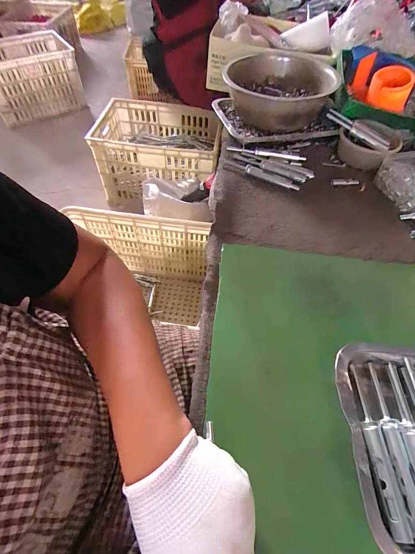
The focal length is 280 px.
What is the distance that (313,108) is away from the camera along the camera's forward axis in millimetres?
526

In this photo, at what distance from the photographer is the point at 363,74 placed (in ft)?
1.949

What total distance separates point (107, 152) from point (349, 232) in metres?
0.982

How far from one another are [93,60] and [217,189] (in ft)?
6.405

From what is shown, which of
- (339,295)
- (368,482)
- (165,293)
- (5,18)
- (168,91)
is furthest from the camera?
(5,18)

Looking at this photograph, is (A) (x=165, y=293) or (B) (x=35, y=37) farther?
(B) (x=35, y=37)

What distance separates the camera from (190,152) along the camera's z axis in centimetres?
103.5

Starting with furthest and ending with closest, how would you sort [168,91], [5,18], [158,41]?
[5,18], [168,91], [158,41]

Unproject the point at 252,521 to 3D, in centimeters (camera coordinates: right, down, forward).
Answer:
(3.1, 17.2, 19.8)

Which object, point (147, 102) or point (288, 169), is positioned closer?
point (288, 169)

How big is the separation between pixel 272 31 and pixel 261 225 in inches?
20.84

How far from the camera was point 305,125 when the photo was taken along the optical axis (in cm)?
56.4

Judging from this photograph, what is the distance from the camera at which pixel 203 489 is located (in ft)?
0.639

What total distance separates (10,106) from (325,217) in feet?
5.631

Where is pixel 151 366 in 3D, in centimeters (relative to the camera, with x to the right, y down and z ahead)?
(-5.1, 8.3, 26.0)

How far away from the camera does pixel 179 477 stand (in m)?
0.196

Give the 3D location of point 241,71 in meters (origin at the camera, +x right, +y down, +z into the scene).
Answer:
(0.076, -0.454, 0.623)

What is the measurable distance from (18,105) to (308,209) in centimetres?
170.6

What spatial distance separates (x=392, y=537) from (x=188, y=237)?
2.553 feet

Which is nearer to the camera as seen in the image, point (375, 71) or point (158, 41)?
point (375, 71)

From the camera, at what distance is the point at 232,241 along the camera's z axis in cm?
43.3

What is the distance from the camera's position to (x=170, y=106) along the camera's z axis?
123.3 cm

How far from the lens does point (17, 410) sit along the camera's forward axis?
0.658 ft
